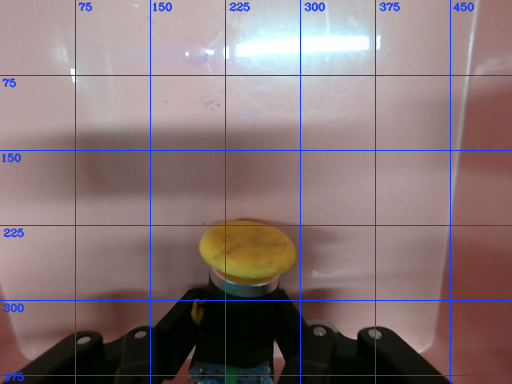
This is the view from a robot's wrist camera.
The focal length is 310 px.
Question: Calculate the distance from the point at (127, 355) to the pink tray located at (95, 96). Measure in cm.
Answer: 10.1 cm.

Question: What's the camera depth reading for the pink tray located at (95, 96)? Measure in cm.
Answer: 12.9 cm.

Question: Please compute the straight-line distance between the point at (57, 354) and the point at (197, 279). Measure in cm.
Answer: 6.6 cm.

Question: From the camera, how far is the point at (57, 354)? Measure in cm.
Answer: 9.7 cm.

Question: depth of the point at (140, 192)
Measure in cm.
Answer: 14.1 cm.

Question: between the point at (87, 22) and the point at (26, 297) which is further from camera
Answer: The point at (26, 297).

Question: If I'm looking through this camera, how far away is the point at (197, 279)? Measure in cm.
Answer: 15.3 cm.

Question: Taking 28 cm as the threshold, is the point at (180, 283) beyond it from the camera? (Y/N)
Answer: N.

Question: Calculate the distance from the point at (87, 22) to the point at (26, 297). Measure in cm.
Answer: 13.5 cm.

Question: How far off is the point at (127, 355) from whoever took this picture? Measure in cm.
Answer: 9.8 cm.

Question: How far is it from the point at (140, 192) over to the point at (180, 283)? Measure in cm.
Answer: 4.9 cm.

